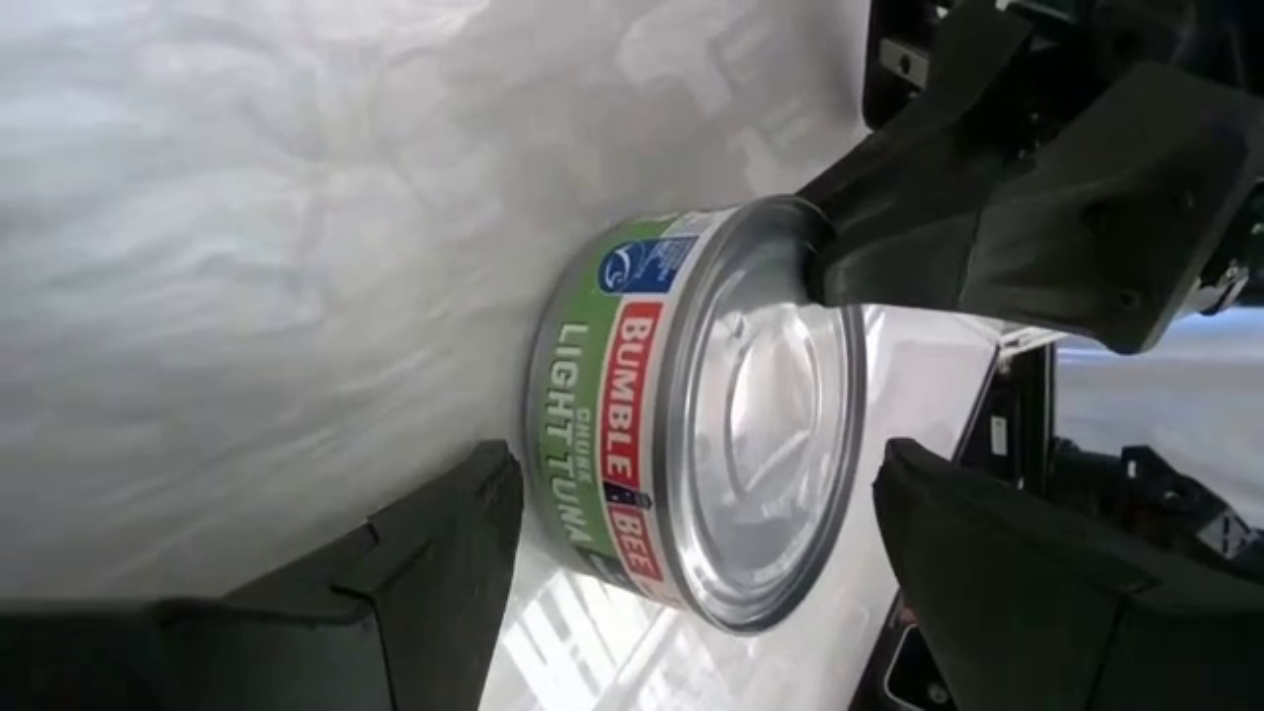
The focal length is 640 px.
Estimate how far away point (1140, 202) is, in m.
0.118
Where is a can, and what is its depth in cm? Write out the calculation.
Pixel: (696, 413)
Endpoints: (694, 212), (694, 611)
Size in pixels = 611 − 212 = 399 px
Actual size ≈ 6.7 cm
Depth = focal length × actual size ÷ size in pixels = 640 × 6.7 ÷ 399 = 10.7 cm
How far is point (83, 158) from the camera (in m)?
0.065
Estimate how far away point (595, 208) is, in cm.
12.4
